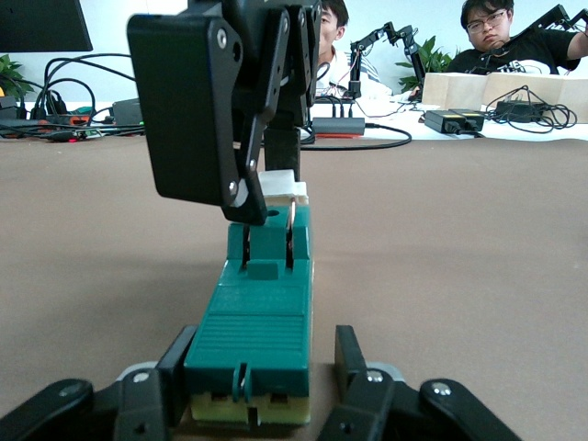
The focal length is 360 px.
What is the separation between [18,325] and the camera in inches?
7.26

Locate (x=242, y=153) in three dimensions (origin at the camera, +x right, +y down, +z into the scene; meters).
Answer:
(-0.023, -0.030, 0.151)

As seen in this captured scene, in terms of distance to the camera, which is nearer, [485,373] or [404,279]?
[485,373]

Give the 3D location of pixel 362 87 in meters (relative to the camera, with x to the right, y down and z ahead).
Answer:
(0.247, -0.515, 1.334)

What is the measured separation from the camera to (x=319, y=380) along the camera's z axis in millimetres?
151

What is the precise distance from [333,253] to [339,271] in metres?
0.024

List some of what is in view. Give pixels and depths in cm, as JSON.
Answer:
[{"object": "load switch", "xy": [253, 322], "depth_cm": 14.2}]

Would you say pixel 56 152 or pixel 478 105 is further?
pixel 478 105

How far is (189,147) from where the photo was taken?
0.132 meters

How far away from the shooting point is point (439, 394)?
0.102m

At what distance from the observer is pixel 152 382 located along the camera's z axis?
0.110 m

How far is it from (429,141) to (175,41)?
1.746ft

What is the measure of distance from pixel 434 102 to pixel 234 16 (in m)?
1.009

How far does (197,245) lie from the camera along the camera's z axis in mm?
263

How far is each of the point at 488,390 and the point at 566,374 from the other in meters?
0.038

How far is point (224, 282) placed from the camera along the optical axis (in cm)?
16.6

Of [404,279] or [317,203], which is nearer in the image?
[404,279]

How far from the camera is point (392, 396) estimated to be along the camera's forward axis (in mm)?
108
